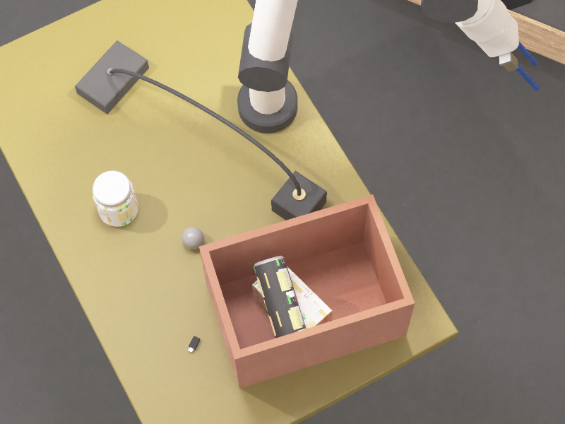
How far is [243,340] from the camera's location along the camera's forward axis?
2.13 meters

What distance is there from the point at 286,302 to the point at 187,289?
0.767 ft

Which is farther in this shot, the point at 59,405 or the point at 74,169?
the point at 59,405

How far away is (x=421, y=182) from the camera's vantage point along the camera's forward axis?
309.8 centimetres

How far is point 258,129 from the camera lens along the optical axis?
2.28 meters

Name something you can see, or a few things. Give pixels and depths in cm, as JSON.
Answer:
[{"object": "ball", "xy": [193, 237], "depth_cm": 217.1}]

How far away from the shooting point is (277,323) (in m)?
2.02

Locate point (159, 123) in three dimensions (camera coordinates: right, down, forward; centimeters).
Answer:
(-22.8, -16.4, 230.4)

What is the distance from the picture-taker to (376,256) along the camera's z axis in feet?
6.96

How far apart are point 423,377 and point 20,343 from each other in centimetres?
95.3

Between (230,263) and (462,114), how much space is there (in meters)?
1.25

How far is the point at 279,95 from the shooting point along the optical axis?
7.301ft

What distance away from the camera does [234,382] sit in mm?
2106

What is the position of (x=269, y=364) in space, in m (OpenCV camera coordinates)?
(-0.021, 0.248, 2.029)

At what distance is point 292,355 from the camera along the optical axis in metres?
2.02

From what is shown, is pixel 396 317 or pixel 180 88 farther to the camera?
pixel 180 88

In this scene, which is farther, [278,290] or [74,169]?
[74,169]

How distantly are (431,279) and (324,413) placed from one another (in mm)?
421
